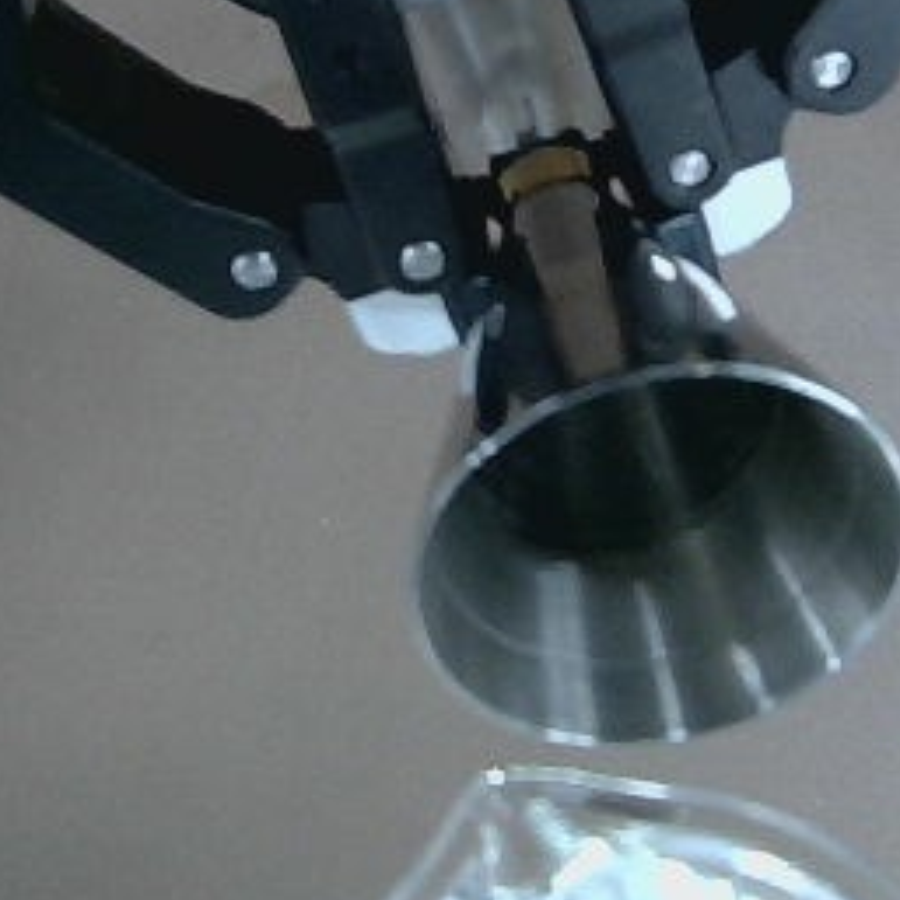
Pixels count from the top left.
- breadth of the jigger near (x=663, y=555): 45 mm
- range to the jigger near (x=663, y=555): 173 mm
